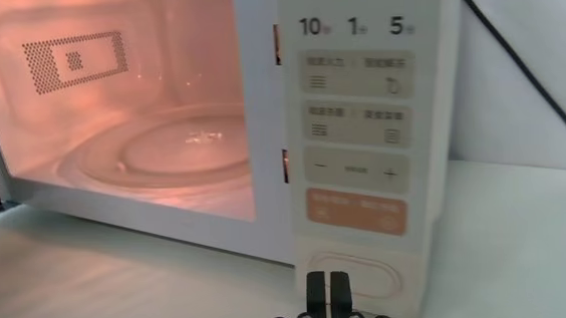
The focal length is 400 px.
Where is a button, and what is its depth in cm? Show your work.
Position in the image: (375, 172)
Opposite edges: (305, 164), (409, 175)
Apparent span = √((409 − 305)² + (175 − 164)²) = 105 px
True span ≈ 5.7 cm
Distance from the camera = focal length × true span / apparent span = 400 × 5.7 / 105 = 21.7 cm
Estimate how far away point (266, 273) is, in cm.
31.2
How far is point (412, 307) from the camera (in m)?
0.239
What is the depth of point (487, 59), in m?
0.442
